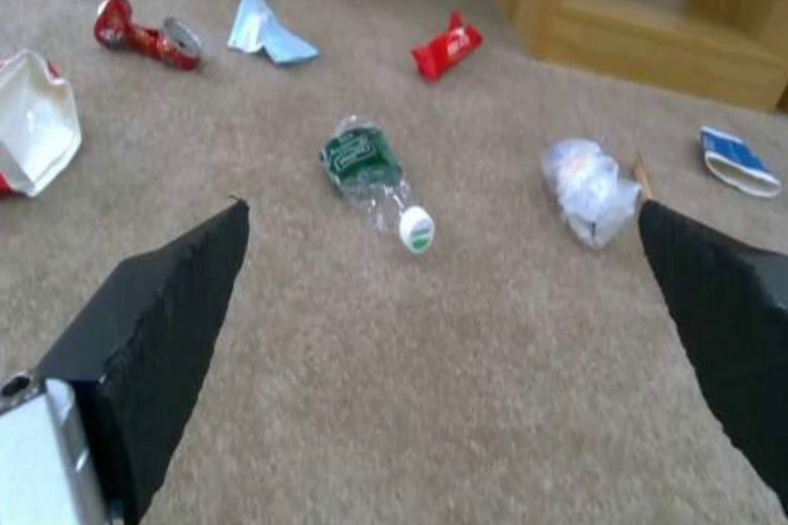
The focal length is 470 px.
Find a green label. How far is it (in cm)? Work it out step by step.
Location: (358, 155)
Edges: (321, 157), (394, 156)
Size in pixels = sqrt((394 - 321)^2 + (157 - 156)^2) = 73 px
Real size: about 8.0 cm
Depth = focal length * real size / size in pixels = 470 * 8.0 / 73 = 51.5 cm
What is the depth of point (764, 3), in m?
1.060
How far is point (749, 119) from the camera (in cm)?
99.5
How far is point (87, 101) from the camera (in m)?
0.516
